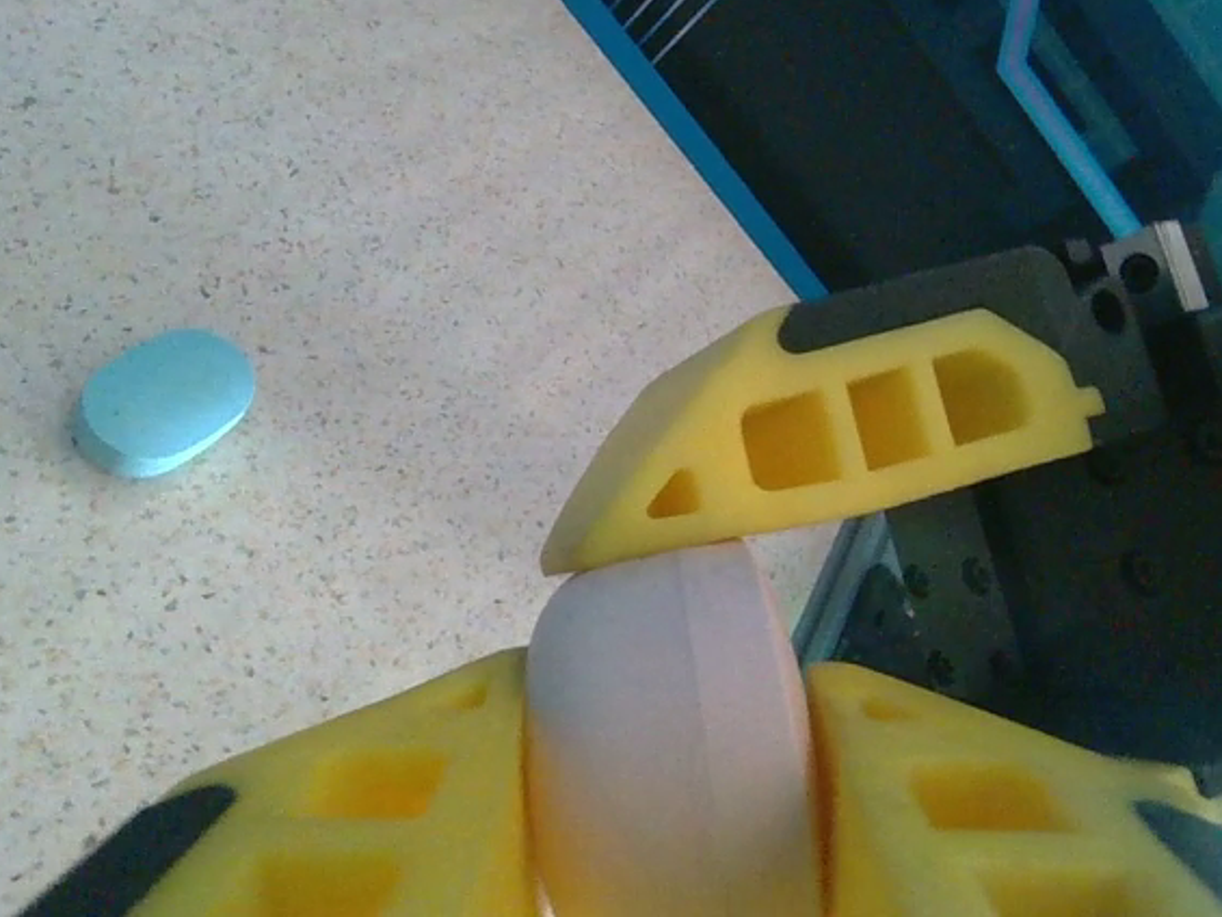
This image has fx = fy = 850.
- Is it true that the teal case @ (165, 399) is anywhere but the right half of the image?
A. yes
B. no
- A
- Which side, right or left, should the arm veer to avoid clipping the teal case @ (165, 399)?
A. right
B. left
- A
